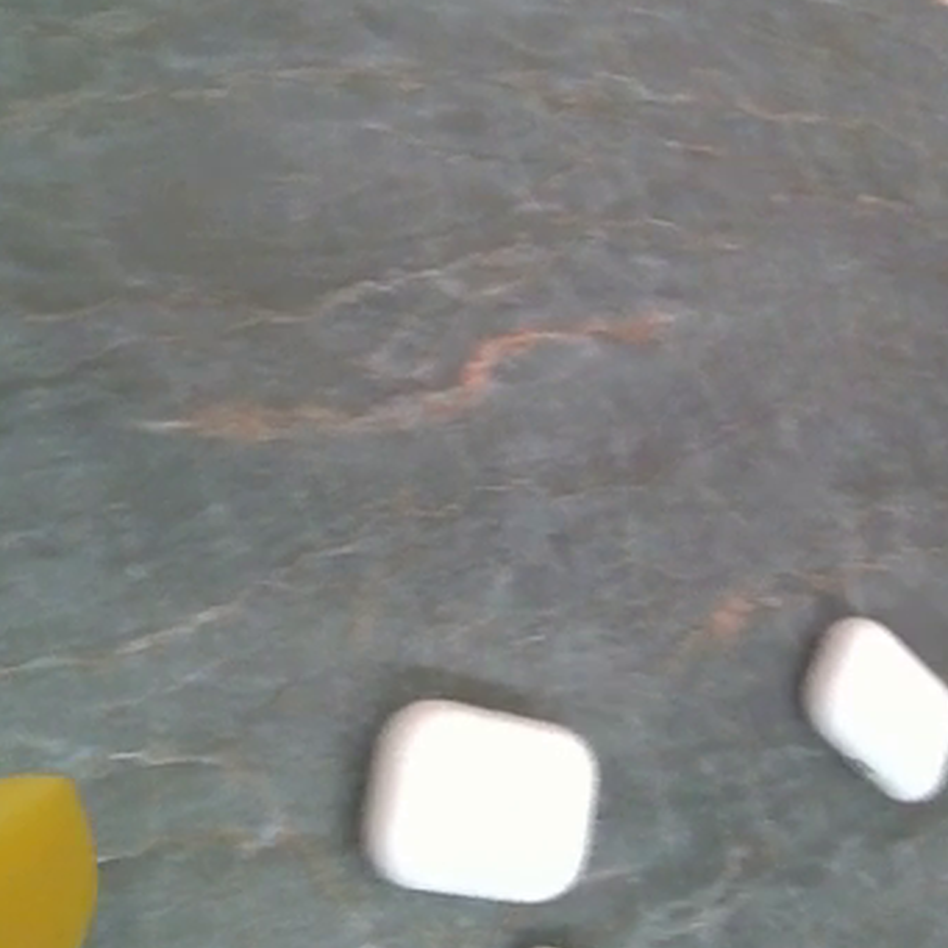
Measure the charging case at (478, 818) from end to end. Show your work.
Physical size ≈ 4.4 cm
Edge pixels: (467, 897), (494, 712)
Size in pixels = √((494 - 467)² + (897 - 712)²) = 187 px
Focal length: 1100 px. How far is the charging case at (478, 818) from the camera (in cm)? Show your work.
Depth = focal length · physical size / size in pixels = 1100 · 4.4 / 187 = 25.9 cm
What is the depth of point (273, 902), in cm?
25.1
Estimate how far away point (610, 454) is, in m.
0.35
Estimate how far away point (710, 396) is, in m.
0.38
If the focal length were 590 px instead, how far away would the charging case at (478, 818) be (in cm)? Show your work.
Depth = focal length · physical size / size in pixels = 590 · 4.4 / 187 = 13.9 cm
